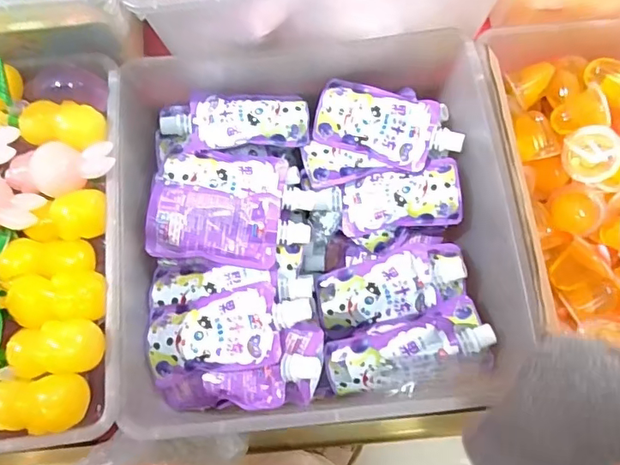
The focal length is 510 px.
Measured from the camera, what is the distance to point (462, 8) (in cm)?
42.0

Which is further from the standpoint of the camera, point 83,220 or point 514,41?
point 514,41

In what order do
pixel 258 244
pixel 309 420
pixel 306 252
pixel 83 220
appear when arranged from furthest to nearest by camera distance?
pixel 306 252 > pixel 258 244 > pixel 83 220 > pixel 309 420

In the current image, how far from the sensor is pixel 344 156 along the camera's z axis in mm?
451

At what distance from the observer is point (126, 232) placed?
1.258 feet

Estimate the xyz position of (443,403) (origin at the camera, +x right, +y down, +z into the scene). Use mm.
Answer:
(90, 115, 341)

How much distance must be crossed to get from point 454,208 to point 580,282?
0.126 metres

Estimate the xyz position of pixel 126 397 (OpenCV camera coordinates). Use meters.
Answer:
(-0.124, 0.112, 0.346)

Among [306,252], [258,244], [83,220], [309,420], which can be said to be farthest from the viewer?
[306,252]

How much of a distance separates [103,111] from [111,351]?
0.608 ft

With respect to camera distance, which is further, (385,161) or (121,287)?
(385,161)

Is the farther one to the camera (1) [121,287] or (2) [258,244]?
(2) [258,244]

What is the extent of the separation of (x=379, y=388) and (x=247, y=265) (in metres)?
0.144

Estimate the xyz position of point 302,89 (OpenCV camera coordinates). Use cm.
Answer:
(-0.7, -13.4, 47.8)

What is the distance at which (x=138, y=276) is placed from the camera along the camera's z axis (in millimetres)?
397

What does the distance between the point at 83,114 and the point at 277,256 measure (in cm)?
18.6

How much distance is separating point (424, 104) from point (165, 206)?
0.785 feet

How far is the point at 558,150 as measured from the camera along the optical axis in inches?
16.88

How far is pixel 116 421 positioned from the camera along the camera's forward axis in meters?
0.337

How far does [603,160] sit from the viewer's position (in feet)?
1.372

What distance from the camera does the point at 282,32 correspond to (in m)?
0.404

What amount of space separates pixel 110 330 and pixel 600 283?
0.393 metres

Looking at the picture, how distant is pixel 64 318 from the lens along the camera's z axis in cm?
34.9
